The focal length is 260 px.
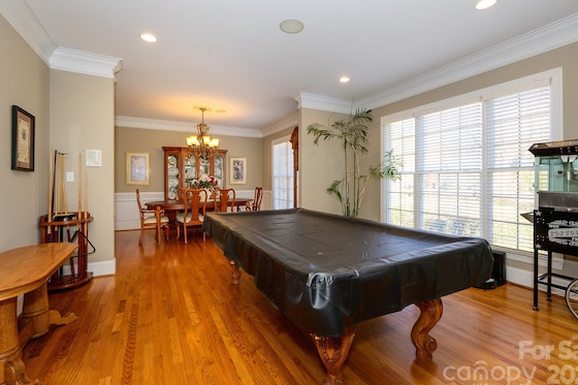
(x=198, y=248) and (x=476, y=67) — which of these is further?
(x=198, y=248)

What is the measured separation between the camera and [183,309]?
2438 millimetres

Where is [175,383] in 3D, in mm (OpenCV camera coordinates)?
(-641, 1082, 1553)

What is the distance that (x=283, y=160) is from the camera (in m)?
6.65

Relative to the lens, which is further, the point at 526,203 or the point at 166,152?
the point at 166,152

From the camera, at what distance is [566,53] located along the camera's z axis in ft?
7.91

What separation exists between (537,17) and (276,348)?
359 cm

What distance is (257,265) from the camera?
5.23ft

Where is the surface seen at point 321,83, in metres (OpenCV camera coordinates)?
(0.50, -1.67, 3.88)

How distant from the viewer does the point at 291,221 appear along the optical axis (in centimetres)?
287

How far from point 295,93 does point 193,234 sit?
3660 mm

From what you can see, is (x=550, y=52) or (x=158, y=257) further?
(x=158, y=257)

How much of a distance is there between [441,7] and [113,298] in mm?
4041

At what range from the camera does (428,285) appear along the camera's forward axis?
1.37 metres

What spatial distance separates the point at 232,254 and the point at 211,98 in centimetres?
348

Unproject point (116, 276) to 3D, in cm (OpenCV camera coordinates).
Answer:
(-209, 100, 327)

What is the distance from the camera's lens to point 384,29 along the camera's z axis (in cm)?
248

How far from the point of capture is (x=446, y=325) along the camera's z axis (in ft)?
7.00

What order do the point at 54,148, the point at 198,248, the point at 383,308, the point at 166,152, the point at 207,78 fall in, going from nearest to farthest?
the point at 383,308, the point at 54,148, the point at 207,78, the point at 198,248, the point at 166,152

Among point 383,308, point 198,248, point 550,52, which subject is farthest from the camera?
point 198,248

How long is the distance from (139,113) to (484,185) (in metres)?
6.36

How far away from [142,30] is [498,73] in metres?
3.85

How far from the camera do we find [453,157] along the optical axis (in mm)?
3381
